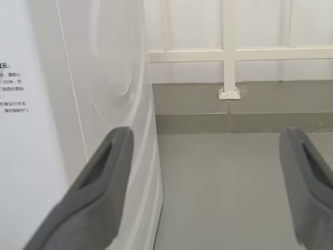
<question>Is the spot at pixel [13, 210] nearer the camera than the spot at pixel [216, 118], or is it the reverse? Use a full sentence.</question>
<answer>In the depth comparison of the spot at pixel [13, 210] and the spot at pixel [216, 118], the closer one is the spot at pixel [13, 210].</answer>
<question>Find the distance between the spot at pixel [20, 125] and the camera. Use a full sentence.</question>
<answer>In this image, the depth of the spot at pixel [20, 125] is roughly 35.3 cm.</answer>
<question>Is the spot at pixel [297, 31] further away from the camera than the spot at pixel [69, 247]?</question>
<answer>yes</answer>
